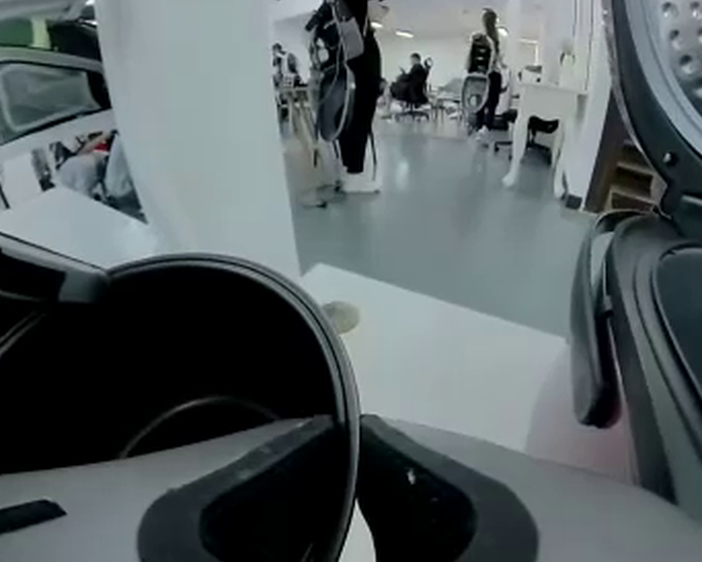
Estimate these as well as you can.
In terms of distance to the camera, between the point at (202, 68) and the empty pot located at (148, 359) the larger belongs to the point at (202, 68).
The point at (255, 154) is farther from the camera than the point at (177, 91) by 16.5 centimetres.
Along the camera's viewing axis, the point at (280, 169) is 64.2 centimetres out.
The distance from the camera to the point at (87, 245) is 93.0 centimetres.
